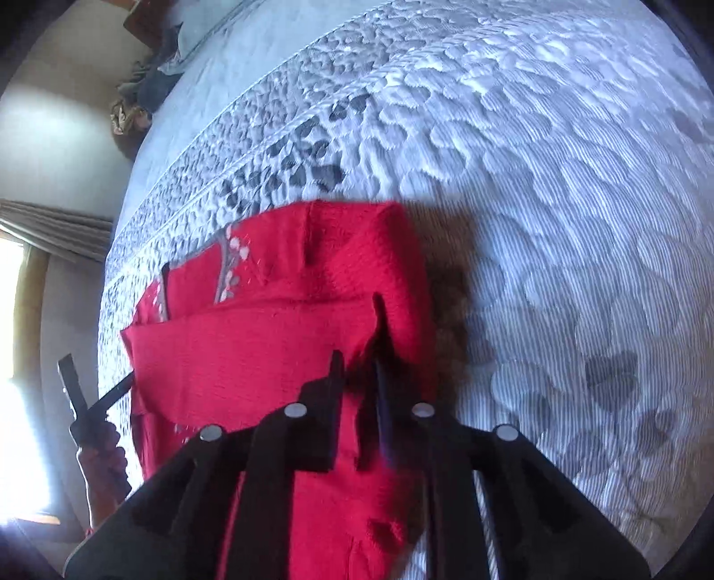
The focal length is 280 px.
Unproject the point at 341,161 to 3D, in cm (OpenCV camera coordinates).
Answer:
(-1.1, -8.9, 17.0)

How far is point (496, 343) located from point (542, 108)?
123mm

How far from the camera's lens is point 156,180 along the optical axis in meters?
0.437

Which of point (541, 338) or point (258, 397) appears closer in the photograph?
point (541, 338)

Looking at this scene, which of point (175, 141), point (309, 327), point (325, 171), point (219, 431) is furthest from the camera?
point (175, 141)

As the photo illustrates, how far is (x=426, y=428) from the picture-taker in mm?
69

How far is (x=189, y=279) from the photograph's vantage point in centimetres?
26.0

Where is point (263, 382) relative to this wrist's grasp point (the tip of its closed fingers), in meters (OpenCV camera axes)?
(-0.058, 0.017, 0.022)

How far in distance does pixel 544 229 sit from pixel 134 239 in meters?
0.663

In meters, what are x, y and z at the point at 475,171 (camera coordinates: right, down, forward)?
(0.057, -0.060, 0.116)

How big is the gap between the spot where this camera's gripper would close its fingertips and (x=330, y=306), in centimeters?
3.4

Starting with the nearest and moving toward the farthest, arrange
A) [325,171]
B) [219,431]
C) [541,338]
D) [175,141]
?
[219,431]
[541,338]
[325,171]
[175,141]

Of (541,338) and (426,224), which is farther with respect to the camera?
(426,224)

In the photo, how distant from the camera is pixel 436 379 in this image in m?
0.113

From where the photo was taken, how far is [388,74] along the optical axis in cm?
15.8

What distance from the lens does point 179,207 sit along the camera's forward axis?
1.066 ft

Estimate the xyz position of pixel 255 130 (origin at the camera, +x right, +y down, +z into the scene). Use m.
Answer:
(-0.113, -0.179, 0.249)

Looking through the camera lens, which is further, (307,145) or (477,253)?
(307,145)

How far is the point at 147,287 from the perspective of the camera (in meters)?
0.329

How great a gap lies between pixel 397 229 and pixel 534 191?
0.216ft

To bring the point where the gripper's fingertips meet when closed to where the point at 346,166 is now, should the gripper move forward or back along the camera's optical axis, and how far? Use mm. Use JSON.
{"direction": "forward", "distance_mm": 38}

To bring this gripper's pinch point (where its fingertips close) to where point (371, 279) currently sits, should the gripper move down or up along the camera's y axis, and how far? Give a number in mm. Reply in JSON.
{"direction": "up", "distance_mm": 42}

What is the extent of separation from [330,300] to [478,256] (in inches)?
2.95

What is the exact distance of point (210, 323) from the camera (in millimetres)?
198

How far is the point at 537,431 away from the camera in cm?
8.2

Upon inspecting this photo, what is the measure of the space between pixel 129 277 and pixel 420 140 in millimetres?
574

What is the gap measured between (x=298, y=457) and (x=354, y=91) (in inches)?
9.28
